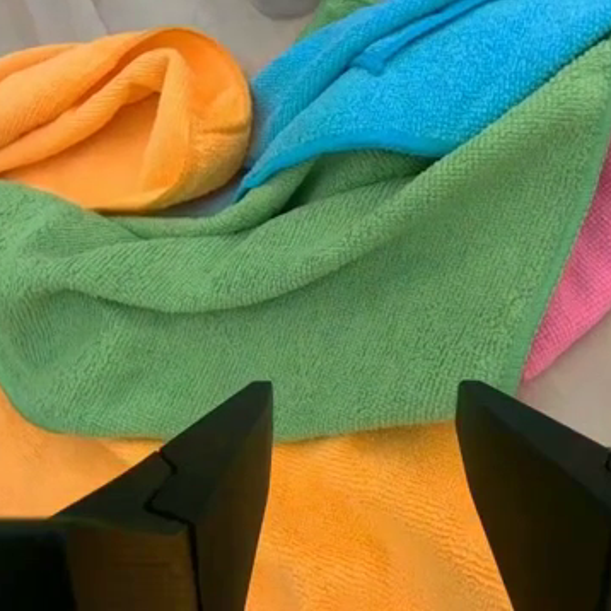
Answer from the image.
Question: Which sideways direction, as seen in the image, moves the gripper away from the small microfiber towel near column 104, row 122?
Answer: Right.

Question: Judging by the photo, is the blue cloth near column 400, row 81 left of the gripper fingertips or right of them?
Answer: Right.

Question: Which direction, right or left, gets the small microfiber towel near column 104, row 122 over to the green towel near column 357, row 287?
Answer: Right.

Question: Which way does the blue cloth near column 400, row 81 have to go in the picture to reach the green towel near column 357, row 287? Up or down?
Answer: Down.

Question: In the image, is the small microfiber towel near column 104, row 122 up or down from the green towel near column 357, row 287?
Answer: Up.

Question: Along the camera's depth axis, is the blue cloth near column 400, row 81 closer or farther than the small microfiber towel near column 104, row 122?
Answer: Closer.

